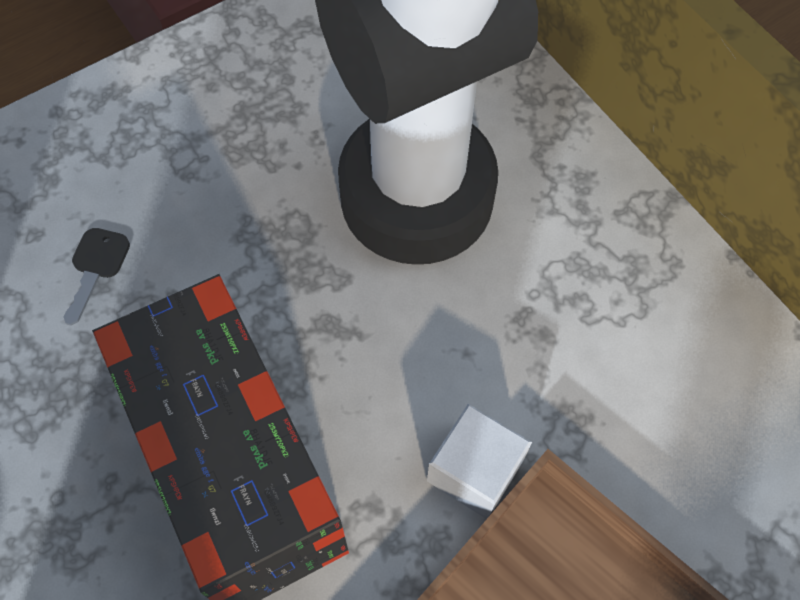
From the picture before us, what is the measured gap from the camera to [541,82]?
55.8 cm

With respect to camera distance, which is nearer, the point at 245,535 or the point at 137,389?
the point at 245,535

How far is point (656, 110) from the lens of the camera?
50.3 cm

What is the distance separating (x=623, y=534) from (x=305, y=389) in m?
0.173

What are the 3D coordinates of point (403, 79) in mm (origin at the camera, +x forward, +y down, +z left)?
(363, -87, -1)

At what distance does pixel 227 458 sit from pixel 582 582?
178 millimetres

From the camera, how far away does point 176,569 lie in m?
0.434

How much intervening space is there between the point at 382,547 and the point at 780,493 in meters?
0.198

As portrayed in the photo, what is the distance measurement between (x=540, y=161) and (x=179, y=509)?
289 mm

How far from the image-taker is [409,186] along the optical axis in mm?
463

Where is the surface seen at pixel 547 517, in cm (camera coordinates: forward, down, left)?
(44.2, 10.5, -7.1)

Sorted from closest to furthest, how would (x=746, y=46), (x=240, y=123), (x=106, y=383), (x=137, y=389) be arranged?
1. (x=137, y=389)
2. (x=746, y=46)
3. (x=106, y=383)
4. (x=240, y=123)

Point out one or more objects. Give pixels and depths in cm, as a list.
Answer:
- box (220,445): 38.2 cm
- key (95,265): 50.0 cm

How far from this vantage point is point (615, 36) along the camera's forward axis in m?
0.500

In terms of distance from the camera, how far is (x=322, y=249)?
1.667 ft

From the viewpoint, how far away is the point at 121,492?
1.475 feet

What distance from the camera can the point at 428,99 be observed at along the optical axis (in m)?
0.384
